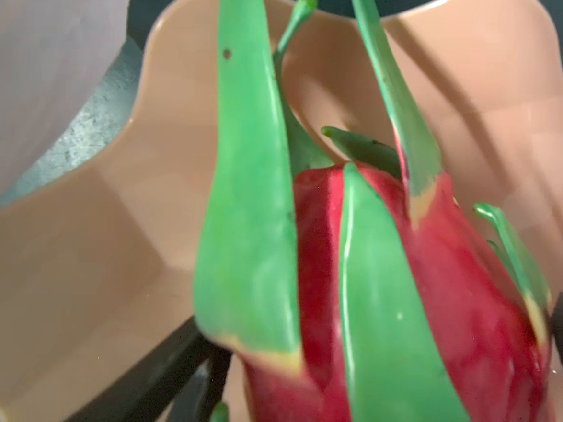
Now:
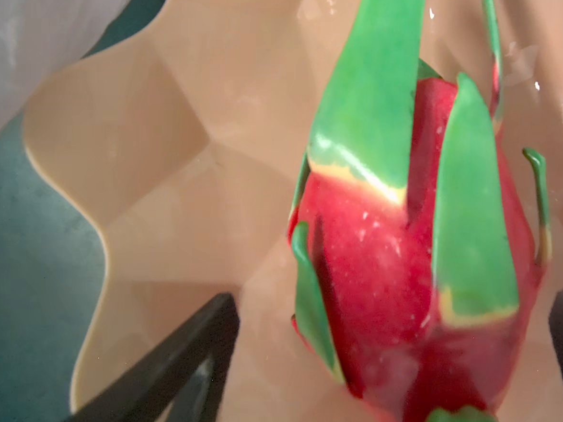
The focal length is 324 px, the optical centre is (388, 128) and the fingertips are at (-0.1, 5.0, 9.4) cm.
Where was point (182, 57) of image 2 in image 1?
[138, 183]
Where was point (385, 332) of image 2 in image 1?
out of view
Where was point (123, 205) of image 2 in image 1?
[43, 366]
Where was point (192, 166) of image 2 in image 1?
[140, 303]
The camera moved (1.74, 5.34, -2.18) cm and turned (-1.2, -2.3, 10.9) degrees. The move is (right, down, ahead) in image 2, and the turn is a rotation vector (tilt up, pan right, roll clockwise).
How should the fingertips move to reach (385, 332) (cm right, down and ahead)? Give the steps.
Match in image 1: out of view, so can't triangulate
Estimated depth ≈ 8.1 cm
Right of the camera ≈ -0.1 cm
Down from the camera ≈ 4.8 cm
Offset = (right, down, depth) − fingertips = (-0.1, 4.8, 8.1) − (-0.1, 5.0, 9.4) = (0.0, -0.2, -1.3) cm
Would closing now pinch that exact spot? yes
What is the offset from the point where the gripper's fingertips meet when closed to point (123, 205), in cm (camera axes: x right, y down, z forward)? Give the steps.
Match in image 1: (43, 366)
Lens distortion: small
With the camera's turn undone = (43, 366) rotated by (1.2, 2.3, -10.9) degrees = (122, 403)
Disparity in y = 403 − 205 = 198 px
Pixels from centre = 403 − 128 = 275 px
Depth = (focal length × move down − pixels from centre × move ahead) / disparity = (324 × 5.34 − 275 × (-2.18)) / 198 = (1730.16 − (-599.5)) / 198 = 2329.66 / 198 = 11.8 cm
Right of the camera ≈ -9.7 cm
Down from the camera ≈ 2.6 cm
Offset = (right, down, depth) − fingertips = (-9.7, 2.6, 11.8) − (-0.1, 5.0, 9.4) = (-9.6, -2.4, 2.4) cm
Would closing now pinch that exact spot? no
